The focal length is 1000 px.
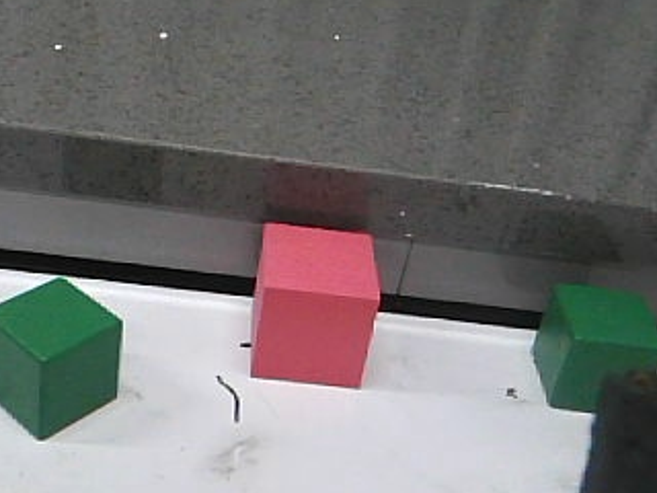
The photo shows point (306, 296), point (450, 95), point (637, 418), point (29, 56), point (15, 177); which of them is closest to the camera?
point (637, 418)

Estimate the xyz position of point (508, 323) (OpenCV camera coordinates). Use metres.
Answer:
(0.106, 0.045, 0.614)

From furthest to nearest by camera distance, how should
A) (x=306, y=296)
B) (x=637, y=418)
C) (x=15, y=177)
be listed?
(x=15, y=177), (x=306, y=296), (x=637, y=418)

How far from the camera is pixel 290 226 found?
0.552m

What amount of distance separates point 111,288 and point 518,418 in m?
0.235

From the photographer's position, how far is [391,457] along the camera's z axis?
50.5cm

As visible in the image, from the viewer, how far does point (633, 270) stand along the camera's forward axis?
592 millimetres

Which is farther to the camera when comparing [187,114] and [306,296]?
[187,114]

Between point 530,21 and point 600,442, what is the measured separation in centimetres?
73.5

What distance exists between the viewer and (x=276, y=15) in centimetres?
72.5

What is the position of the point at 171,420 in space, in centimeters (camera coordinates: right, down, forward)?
(-7.8, 8.6, 49.9)

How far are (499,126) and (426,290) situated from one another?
112mm

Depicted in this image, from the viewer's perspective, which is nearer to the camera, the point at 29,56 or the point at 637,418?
the point at 637,418

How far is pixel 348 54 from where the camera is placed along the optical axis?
0.682 m

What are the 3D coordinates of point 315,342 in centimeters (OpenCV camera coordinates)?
(-0.7, 4.9, 52.3)

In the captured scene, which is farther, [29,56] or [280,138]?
[29,56]

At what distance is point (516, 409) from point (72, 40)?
0.351 m

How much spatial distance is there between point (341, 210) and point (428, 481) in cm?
15.4

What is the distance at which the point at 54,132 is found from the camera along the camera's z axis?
0.531m

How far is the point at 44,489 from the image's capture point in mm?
449

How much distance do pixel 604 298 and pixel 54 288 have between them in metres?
0.294

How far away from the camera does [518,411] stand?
55.1cm

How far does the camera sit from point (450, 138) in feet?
1.963
